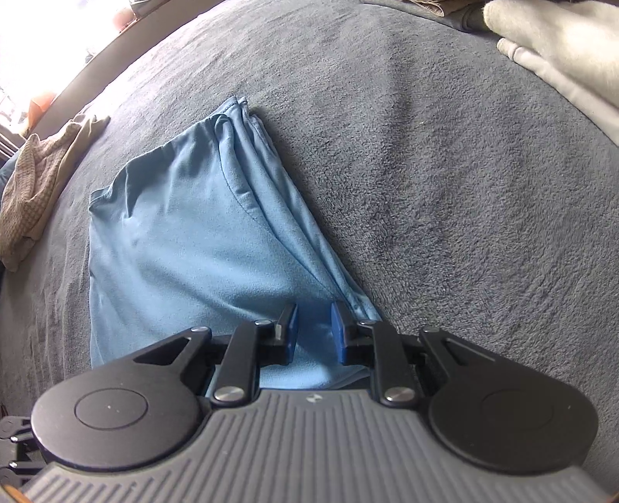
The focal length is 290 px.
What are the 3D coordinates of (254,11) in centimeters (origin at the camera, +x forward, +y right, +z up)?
(51.7, -14.3, 55.5)

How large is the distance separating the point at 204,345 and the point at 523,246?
6.98 inches

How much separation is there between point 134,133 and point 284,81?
10.99 inches

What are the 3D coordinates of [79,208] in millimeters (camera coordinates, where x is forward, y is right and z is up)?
(351, -380, 56)

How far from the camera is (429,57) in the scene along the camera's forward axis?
241 millimetres

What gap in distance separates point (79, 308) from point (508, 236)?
0.416 m

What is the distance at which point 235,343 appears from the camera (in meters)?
0.080

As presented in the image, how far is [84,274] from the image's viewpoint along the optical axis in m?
0.270

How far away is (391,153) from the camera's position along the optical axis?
0.667 ft

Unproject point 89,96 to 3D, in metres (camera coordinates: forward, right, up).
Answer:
(1.202, -1.391, 0.905)

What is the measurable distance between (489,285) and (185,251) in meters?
0.213

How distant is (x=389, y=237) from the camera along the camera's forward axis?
0.583 ft

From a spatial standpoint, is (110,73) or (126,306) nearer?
(126,306)

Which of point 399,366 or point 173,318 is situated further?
point 173,318

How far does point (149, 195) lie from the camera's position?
263 mm

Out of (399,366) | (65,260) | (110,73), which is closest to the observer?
(399,366)

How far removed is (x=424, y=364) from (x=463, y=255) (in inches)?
4.06

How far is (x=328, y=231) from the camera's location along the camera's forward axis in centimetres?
19.3

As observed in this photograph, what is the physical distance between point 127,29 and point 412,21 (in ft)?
5.693

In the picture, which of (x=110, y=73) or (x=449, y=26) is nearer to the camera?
(x=449, y=26)

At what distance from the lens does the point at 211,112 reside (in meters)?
0.314

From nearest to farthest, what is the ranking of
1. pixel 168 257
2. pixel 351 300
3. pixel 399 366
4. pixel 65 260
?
pixel 399 366, pixel 351 300, pixel 168 257, pixel 65 260

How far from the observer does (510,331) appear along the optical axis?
0.425ft
